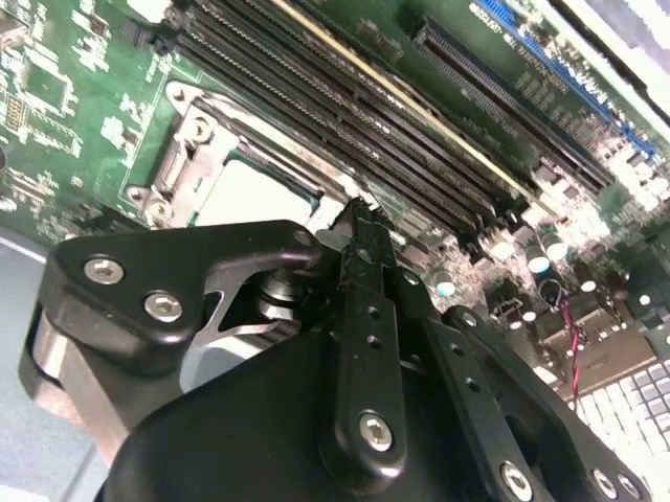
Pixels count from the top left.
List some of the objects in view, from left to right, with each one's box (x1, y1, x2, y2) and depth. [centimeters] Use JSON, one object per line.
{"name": "green motherboard", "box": [0, 0, 670, 303], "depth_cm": 16.4}
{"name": "red and black wire", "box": [559, 298, 585, 409], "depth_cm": 17.3}

